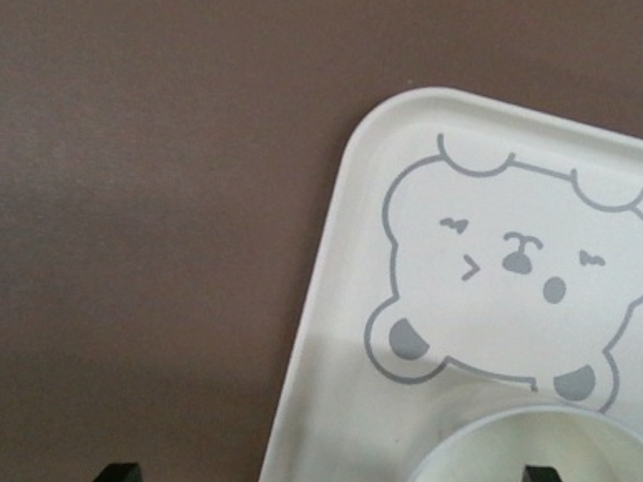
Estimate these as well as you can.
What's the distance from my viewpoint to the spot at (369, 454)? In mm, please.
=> It's roughly 228 mm from the lens.
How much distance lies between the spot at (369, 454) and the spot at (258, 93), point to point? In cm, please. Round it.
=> About 14 cm apart.
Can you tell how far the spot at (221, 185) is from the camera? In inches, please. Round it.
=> Somewhere near 9 in.
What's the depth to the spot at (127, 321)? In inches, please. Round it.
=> It's 9 in away.
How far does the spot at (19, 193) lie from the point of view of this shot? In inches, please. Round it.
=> Maybe 10 in.
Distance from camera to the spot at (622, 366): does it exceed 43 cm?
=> No.
